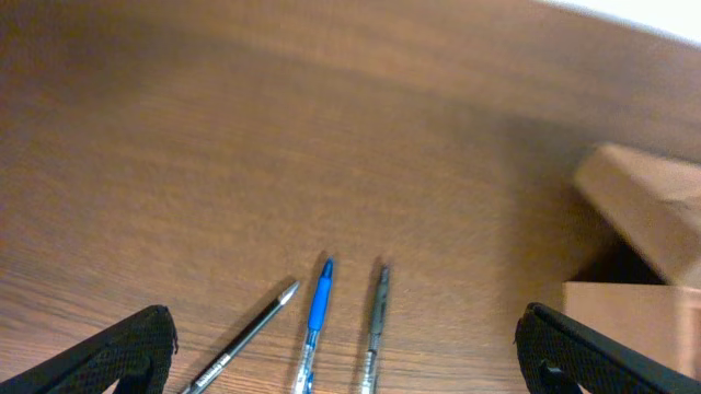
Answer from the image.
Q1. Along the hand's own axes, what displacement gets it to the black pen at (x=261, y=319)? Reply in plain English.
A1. Move 2.7 inches left, 5.3 inches down and 5.3 inches forward.

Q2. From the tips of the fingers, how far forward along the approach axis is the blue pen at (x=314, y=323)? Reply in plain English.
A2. 5.3 inches more.

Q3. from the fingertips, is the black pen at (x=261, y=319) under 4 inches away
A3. No.

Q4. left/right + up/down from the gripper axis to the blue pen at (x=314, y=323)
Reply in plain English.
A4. The alignment correction needed for the blue pen at (x=314, y=323) in the end effector's frame is 1.1 inches left and 5.4 inches down.

